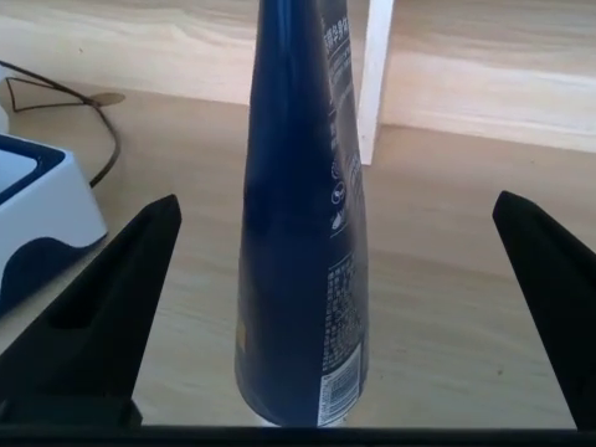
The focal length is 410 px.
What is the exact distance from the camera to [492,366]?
21.6cm

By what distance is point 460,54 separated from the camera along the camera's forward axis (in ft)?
1.292

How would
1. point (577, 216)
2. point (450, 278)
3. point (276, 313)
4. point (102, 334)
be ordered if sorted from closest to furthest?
point (102, 334), point (276, 313), point (450, 278), point (577, 216)

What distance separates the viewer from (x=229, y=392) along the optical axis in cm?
20.6

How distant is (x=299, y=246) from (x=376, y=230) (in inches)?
8.66

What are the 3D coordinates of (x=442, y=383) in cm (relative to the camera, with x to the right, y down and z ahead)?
(7.4, 8.2, 20.9)

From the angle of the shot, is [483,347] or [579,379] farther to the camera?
[483,347]

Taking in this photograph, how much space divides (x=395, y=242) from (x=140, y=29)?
401 millimetres

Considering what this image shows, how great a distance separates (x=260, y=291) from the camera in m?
0.109

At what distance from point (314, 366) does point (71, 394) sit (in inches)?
2.76

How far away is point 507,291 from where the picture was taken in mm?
259

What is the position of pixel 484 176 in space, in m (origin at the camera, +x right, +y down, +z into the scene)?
(0.169, -0.042, 0.369)

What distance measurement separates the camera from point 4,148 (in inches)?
10.53

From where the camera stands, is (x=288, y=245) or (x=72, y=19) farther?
(x=72, y=19)

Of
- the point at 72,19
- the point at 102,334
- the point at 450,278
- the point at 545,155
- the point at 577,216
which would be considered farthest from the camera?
the point at 72,19

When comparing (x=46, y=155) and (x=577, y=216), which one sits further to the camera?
(x=577, y=216)

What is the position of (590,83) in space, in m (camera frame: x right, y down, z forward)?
(0.268, -0.128, 0.369)

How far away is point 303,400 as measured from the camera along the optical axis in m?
0.132

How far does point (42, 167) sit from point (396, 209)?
0.803 feet

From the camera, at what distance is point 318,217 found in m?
0.092

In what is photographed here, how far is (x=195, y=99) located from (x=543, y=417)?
1.545 feet

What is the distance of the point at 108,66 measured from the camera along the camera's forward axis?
1.748 ft

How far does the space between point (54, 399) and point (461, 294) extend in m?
0.238
